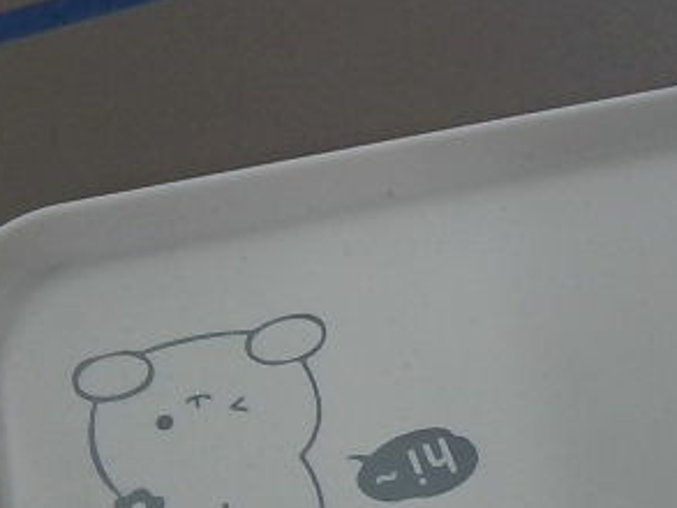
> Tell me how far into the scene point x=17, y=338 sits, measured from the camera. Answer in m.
Approximately 0.270 m
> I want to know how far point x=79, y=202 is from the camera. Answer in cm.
Approximately 27.4 cm
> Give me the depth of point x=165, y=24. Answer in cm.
Approximately 31.0 cm
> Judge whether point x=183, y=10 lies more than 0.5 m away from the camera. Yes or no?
No
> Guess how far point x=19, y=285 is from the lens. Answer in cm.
Approximately 27.4 cm
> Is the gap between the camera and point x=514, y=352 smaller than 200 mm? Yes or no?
No
